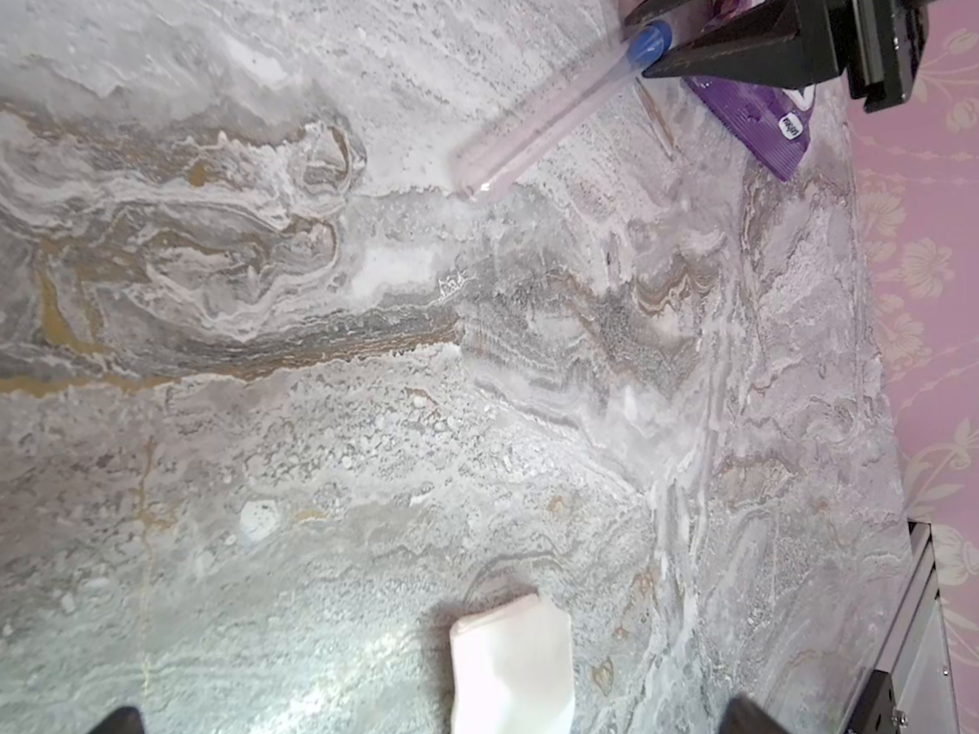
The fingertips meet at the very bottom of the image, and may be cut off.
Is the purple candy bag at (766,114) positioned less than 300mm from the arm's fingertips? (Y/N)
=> N
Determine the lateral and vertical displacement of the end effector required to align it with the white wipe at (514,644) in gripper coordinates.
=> Go 27mm right and 70mm down.
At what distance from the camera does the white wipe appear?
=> Around 198mm.
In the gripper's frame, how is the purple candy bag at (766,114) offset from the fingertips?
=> Shift 196mm right, 75mm up and 315mm forward.
